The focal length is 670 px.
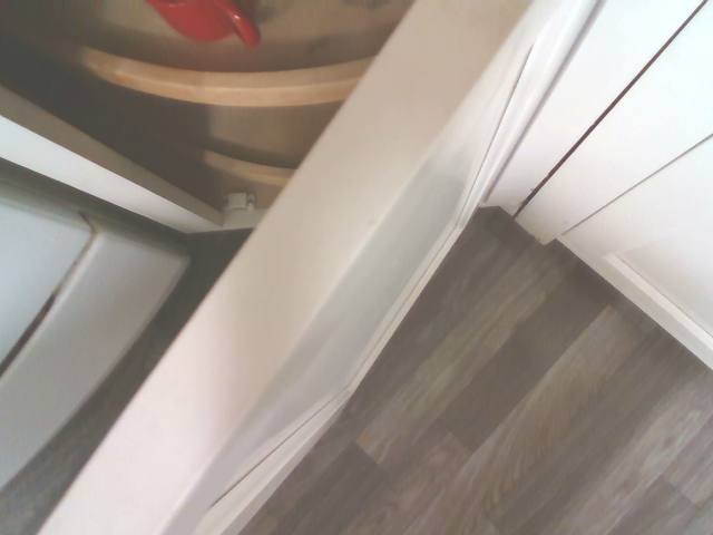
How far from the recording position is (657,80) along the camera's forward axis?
40.8 centimetres

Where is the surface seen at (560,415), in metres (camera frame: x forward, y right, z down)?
(0.901, 0.269, 0.203)

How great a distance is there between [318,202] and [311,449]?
84.1 centimetres

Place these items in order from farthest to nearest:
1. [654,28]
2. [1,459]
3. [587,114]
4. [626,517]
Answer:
[626,517] > [1,459] > [587,114] > [654,28]

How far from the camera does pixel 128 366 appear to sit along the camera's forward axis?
3.151 feet

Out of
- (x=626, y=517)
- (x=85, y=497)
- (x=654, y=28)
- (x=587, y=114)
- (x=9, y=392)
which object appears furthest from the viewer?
(x=626, y=517)

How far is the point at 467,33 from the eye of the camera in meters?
0.13

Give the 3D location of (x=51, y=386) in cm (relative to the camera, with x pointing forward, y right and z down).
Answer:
(76.3, -34.2, 13.9)

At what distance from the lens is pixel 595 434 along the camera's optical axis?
2.935ft

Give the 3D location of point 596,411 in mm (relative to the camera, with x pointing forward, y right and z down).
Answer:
(897, 315, 198)

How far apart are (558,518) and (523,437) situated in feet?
0.37

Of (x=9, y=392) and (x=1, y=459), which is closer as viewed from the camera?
(x=9, y=392)

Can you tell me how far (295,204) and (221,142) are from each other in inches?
28.91

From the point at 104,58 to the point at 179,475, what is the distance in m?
0.45

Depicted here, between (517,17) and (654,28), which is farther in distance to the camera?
(654,28)

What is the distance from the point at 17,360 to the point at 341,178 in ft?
2.06

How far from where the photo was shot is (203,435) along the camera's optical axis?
0.425 ft

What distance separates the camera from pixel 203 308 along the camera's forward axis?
0.13 metres

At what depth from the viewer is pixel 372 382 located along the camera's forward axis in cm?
92.9

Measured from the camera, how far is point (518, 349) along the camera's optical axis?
2.995 ft

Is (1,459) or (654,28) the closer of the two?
(654,28)

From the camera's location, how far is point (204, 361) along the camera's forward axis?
0.13 m

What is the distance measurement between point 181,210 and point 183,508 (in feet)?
2.08
